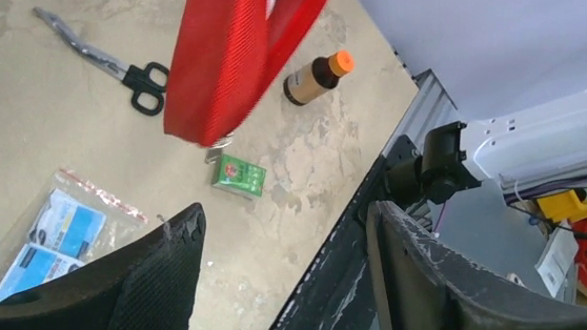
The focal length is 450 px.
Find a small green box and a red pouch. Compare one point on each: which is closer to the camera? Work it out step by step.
Small green box: at (238, 176), depth: about 49.5 cm
Red pouch: at (235, 46), depth: about 16.7 cm
Depths: 16.7 < 49.5
Answer: red pouch
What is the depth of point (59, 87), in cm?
41.6
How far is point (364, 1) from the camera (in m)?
0.854
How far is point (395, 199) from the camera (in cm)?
65.3
